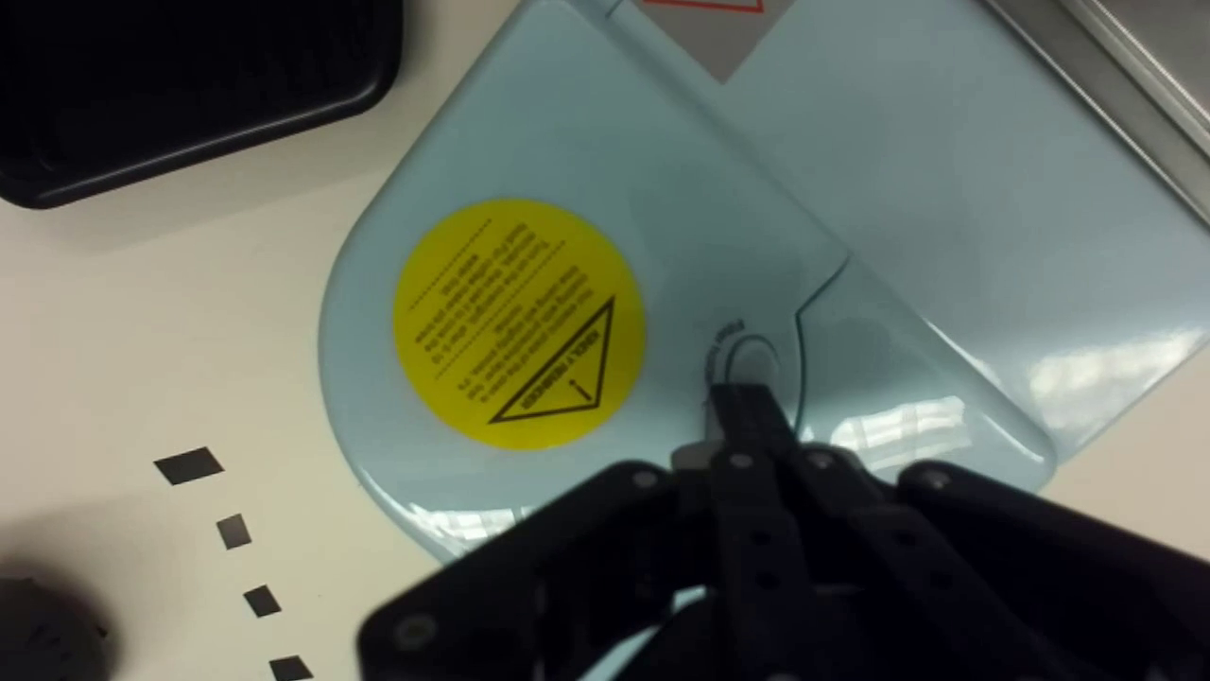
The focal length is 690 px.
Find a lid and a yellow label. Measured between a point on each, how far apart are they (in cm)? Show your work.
Lid: at (700, 245), depth ≈ 17.1 cm
Yellow label: at (518, 323), depth ≈ 18.0 cm
Offset in the image plane ≈ 5.0 cm
Depth offset = 18.0 − 17.1 = 0.9 cm
Distance = √(offset in the image plane² + depth offset²) = √(5.0² + 0.9²) = 5.1 cm
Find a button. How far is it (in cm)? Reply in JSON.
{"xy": [755, 361], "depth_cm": 17.6}
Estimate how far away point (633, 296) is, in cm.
17.5
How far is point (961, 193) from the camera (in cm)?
16.8
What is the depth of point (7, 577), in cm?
44.4
